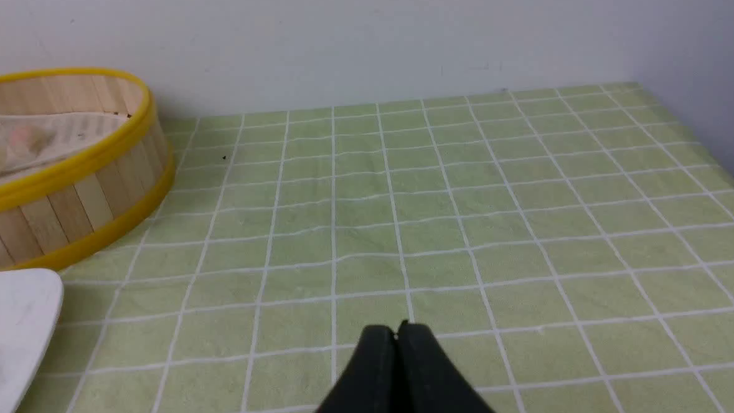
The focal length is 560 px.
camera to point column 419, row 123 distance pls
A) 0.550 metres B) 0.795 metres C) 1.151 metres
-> A) 0.550 metres
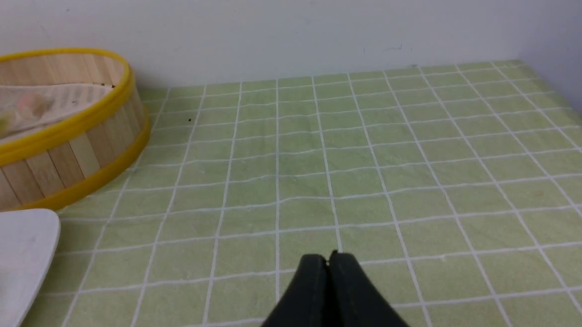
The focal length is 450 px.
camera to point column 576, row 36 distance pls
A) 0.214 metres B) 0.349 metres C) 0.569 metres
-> C) 0.569 metres
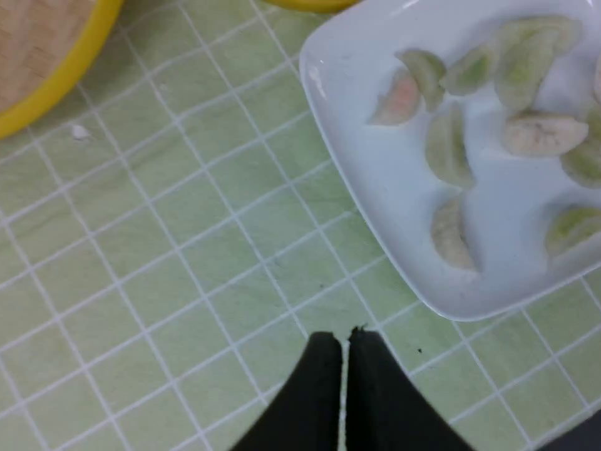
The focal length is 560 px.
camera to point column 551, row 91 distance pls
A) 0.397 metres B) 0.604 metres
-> A) 0.397 metres
